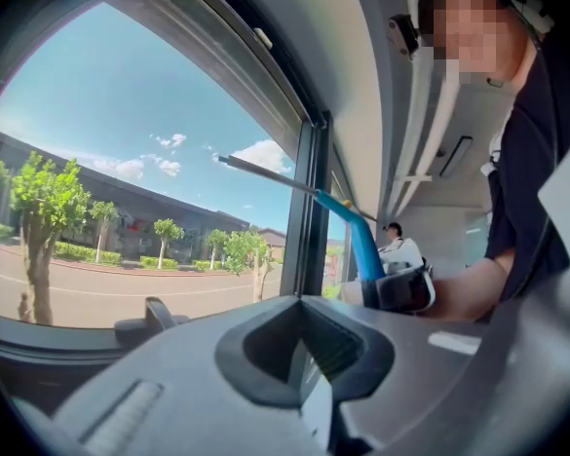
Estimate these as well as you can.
the spot at (378, 166) z distance from camera: 91 cm
the spot at (350, 102) z distance from camera: 51 cm
the spot at (311, 236) z distance from camera: 48 cm
the spot at (310, 199) z distance from camera: 49 cm
the spot at (374, 154) z distance from camera: 80 cm
the spot at (362, 176) z distance from camera: 110 cm
lens-to-spot at (399, 174) distance: 122 cm
3D dist the spot at (350, 102) to the spot at (374, 154): 43 cm
